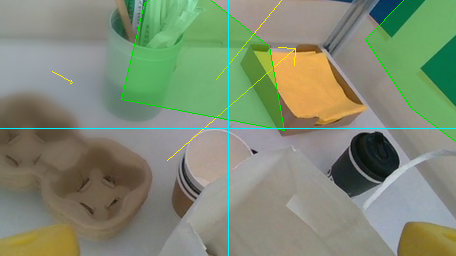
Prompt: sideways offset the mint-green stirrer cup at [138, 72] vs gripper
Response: Approximately 0.136 m to the left.

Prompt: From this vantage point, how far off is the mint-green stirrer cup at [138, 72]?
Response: 0.451 m or so.

